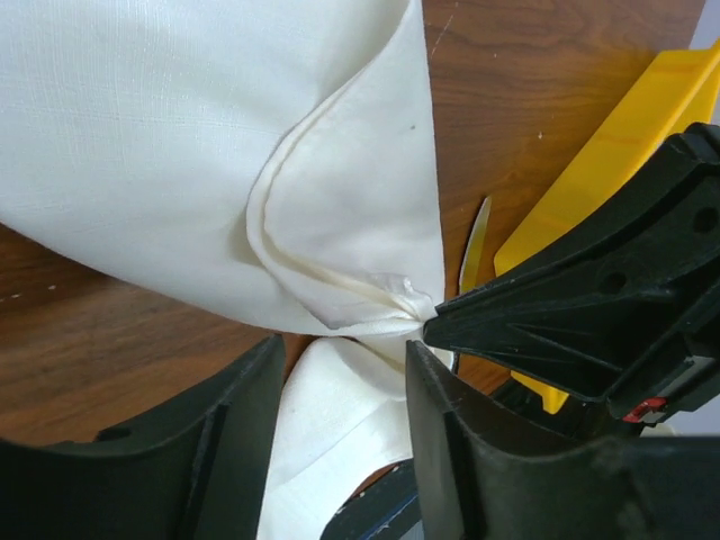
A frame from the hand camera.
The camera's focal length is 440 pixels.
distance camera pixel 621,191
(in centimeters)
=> Close to 16.4cm.
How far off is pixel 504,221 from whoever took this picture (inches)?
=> 14.5in.
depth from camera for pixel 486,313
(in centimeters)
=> Maybe 18.0cm.
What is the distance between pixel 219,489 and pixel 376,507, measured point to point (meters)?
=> Roughly 0.354m.
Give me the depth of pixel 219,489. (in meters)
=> Maybe 0.082m.
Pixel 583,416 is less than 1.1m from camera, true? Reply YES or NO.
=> YES
